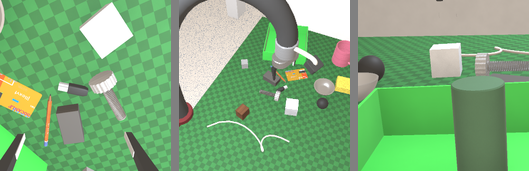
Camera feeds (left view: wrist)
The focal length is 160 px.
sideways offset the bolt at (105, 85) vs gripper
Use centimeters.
4.2 centimeters right
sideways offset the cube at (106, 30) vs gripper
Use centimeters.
3.6 centimeters right
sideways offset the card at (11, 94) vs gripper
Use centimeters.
10.3 centimeters left
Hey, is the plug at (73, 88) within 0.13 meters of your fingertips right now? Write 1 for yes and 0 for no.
1
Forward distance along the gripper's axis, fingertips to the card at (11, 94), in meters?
about 0.120 meters
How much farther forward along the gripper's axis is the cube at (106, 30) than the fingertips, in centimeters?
about 7.3 centimeters
